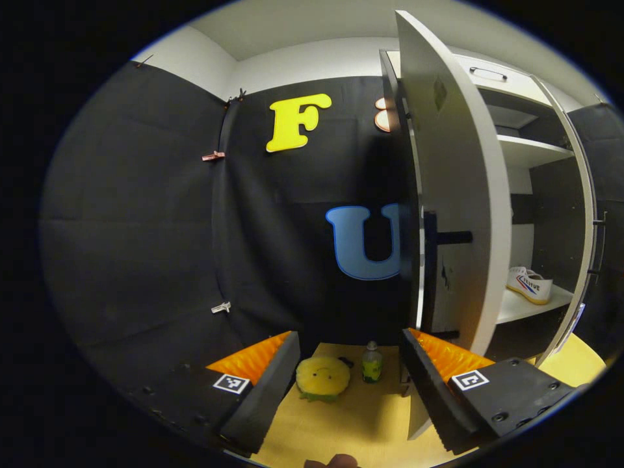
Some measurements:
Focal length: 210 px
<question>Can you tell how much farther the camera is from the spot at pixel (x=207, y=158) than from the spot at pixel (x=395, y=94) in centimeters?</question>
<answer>45.9 centimeters.</answer>
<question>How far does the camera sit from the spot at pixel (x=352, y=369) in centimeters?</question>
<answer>63.3 centimeters.</answer>
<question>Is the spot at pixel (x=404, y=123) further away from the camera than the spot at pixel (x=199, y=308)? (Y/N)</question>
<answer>N.</answer>
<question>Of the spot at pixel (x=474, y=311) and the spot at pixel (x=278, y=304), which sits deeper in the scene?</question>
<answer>The spot at pixel (x=278, y=304).</answer>
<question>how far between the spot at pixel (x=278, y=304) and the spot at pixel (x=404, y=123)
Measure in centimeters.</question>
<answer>85.2 centimeters.</answer>
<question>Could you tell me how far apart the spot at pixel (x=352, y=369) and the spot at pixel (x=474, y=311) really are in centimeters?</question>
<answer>75.1 centimeters.</answer>
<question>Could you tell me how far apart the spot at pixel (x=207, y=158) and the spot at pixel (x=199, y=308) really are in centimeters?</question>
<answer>68.8 centimeters.</answer>
